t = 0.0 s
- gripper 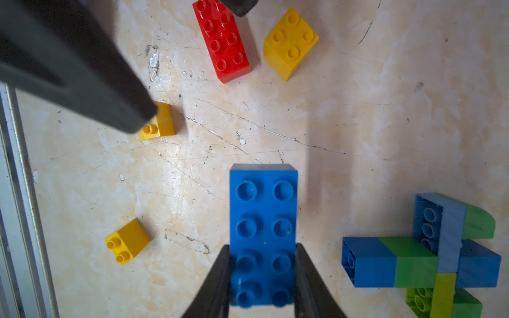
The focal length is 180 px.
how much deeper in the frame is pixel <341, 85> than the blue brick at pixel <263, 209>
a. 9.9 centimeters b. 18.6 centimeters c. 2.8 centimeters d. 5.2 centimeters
a
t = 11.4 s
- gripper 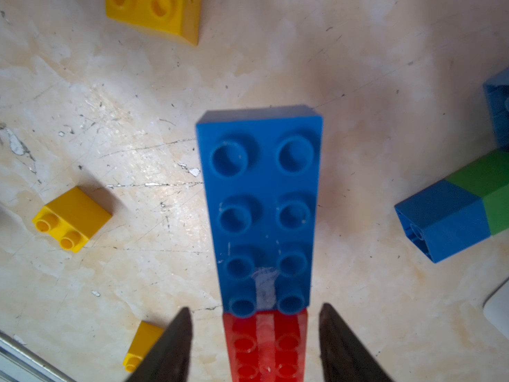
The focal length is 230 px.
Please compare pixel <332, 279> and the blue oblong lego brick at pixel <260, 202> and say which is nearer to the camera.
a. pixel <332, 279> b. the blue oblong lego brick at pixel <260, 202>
b
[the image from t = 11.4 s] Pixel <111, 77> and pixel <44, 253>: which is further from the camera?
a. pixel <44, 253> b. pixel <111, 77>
a
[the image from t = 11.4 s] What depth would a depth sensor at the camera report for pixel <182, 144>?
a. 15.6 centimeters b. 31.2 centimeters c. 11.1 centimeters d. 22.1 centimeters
a
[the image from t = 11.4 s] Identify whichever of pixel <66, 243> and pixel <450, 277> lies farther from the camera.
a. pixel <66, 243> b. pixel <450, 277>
b
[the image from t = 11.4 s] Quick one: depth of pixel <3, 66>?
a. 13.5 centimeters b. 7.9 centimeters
a
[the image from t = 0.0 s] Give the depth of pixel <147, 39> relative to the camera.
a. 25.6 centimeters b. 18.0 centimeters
b
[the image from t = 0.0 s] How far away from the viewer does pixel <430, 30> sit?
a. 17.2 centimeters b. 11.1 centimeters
a
